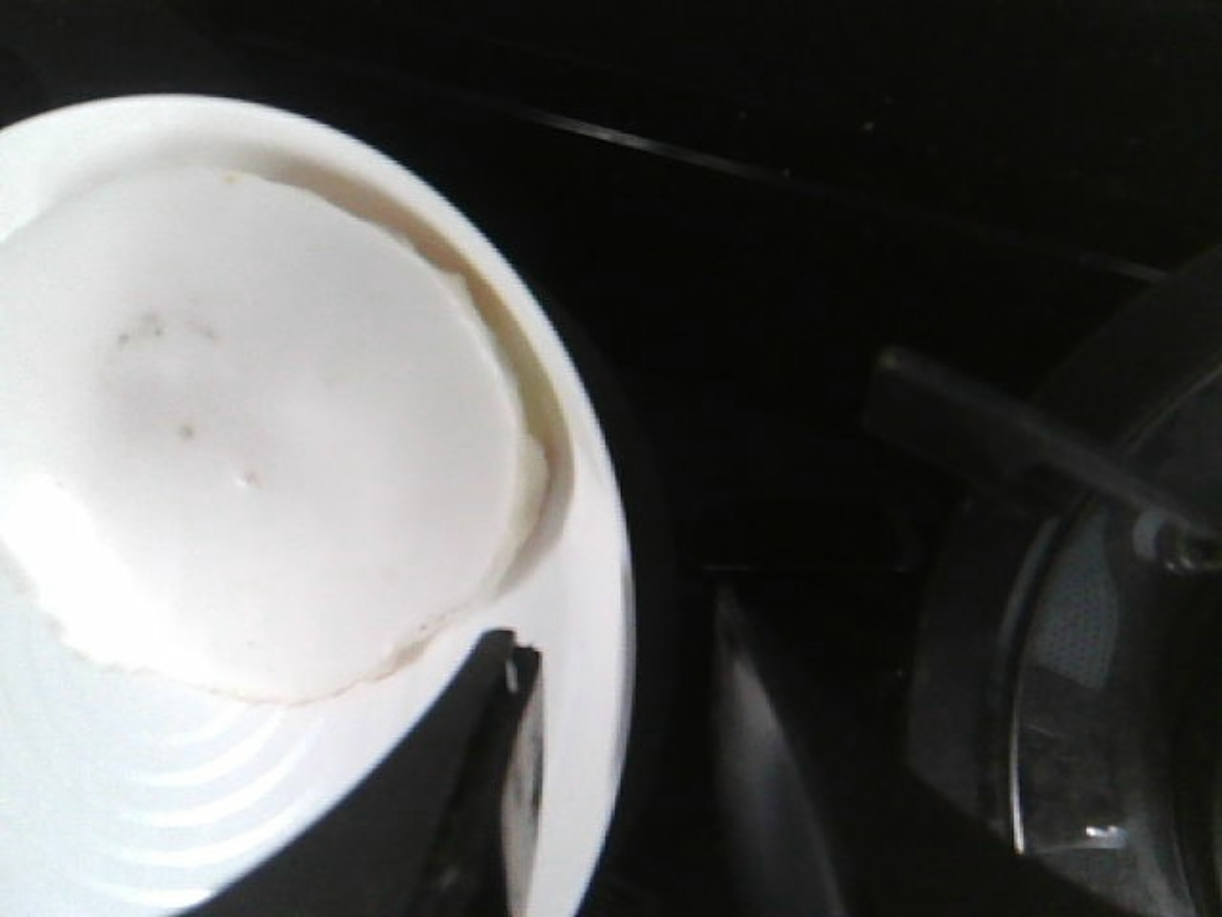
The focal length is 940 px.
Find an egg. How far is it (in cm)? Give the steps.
Pixel: (273, 469)
Edge pixels: (273, 182), (273, 700)
Apparent span = 700 - 182 = 518 px
Real span ~ 8.9 cm
Depth = focal length * real span / apparent span = 940 * 8.9 / 518 = 16.2 cm
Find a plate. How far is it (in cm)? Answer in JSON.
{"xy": [149, 788], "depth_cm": 17.7}
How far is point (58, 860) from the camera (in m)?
0.18
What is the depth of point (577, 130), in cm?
17.5
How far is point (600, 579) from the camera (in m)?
0.15
